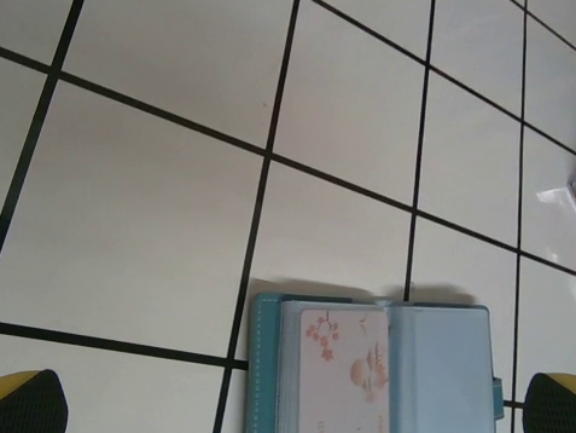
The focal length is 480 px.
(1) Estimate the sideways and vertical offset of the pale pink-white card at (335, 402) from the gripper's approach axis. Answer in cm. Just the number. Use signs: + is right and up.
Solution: [+2.0, -9.8]
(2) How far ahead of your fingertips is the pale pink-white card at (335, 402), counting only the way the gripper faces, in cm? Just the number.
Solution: 9.0
